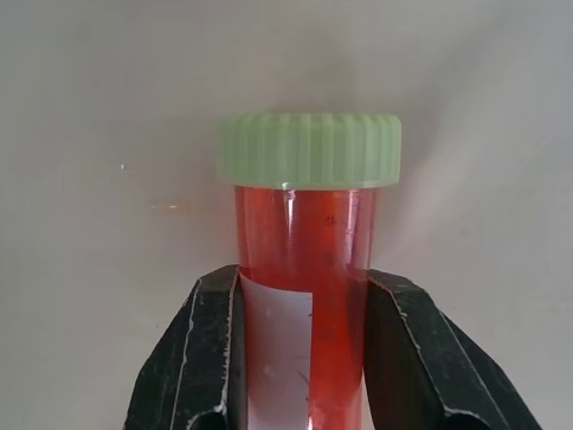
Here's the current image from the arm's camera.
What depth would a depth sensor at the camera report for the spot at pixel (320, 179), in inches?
3.1 inches
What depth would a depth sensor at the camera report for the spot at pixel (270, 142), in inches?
3.1 inches
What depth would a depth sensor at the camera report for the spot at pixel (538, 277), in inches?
4.8 inches
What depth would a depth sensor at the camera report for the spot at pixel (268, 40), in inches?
4.2 inches
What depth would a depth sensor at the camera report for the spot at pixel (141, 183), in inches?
4.4 inches
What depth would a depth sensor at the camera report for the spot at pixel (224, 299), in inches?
3.1 inches
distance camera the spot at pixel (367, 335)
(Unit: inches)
3.5 inches
